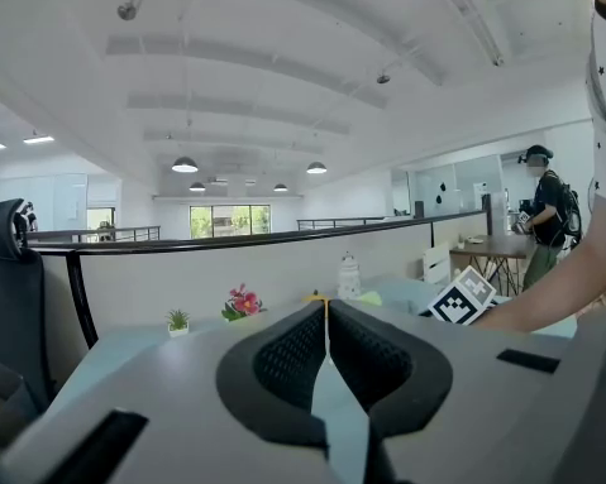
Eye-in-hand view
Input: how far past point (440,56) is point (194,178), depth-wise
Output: Approx. 3.90 meters
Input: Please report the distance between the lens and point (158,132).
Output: Approx. 3.59 meters
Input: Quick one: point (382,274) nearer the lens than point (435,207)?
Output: Yes
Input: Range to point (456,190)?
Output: Approx. 3.91 meters
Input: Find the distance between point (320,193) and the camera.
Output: Approx. 6.09 meters
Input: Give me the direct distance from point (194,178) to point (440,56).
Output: Approx. 7.01 meters
